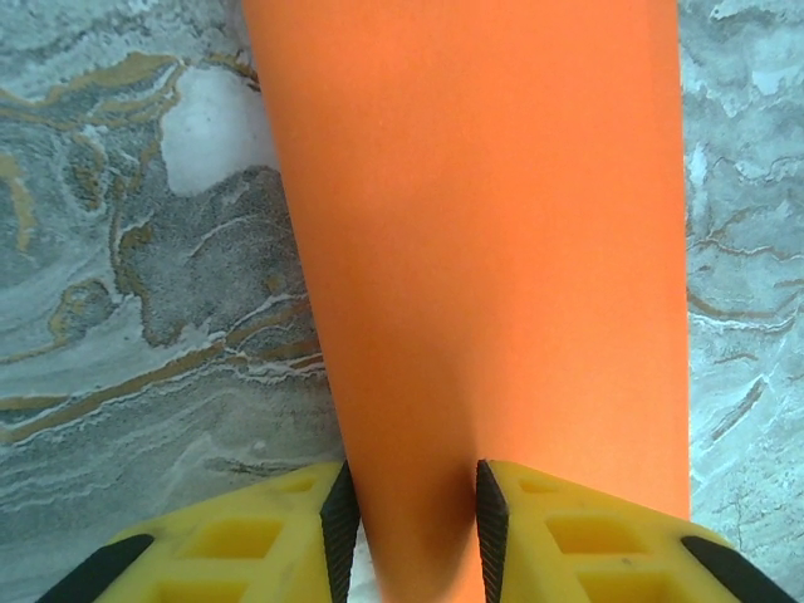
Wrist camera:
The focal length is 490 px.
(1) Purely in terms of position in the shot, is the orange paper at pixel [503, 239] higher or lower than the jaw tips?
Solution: higher
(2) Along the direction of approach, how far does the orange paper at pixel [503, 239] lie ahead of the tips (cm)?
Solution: 1.8 centimeters
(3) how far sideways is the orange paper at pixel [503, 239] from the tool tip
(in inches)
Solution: right: 0.6 inches
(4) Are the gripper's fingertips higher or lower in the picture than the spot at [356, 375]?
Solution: lower
